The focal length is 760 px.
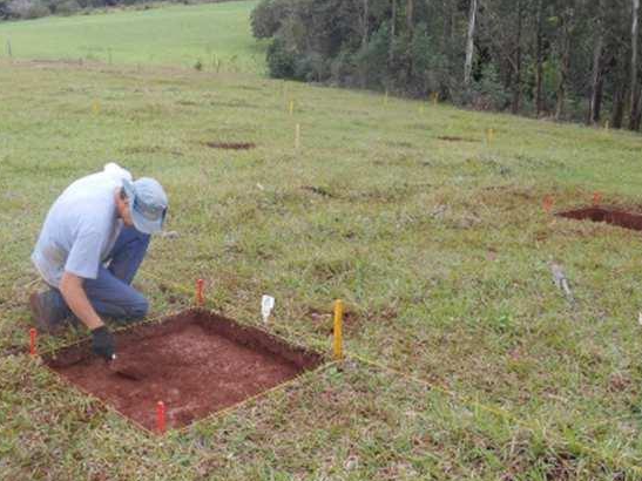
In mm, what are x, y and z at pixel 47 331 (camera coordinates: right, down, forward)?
(-1499, 500, 4072)

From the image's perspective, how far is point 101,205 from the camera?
3.71 meters

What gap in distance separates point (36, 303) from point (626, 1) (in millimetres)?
18236

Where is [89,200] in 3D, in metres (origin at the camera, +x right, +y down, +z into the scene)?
(-1.17, -0.20, 3.75)

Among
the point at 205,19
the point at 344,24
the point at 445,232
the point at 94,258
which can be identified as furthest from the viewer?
the point at 205,19

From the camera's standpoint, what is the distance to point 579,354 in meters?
4.21

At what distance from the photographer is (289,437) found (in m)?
3.22

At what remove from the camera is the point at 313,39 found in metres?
29.0

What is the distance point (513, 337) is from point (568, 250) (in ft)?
6.60

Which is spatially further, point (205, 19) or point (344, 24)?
point (205, 19)

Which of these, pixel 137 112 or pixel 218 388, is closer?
pixel 218 388

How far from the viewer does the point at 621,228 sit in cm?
715

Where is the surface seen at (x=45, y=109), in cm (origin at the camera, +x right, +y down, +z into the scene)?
(-490, -232, 1304)

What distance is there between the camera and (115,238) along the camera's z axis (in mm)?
4129

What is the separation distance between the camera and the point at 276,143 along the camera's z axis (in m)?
11.1

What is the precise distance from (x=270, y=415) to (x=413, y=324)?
141 centimetres

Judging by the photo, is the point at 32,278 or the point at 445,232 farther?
the point at 445,232

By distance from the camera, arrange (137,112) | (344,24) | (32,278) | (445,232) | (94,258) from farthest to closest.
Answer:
(344,24) > (137,112) > (445,232) > (32,278) > (94,258)

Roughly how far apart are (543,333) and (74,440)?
2676 mm

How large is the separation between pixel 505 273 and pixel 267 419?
104 inches

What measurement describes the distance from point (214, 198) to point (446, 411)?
4.27 m

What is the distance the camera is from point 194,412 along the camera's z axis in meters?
3.46

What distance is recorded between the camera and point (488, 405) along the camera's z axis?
3.61 metres
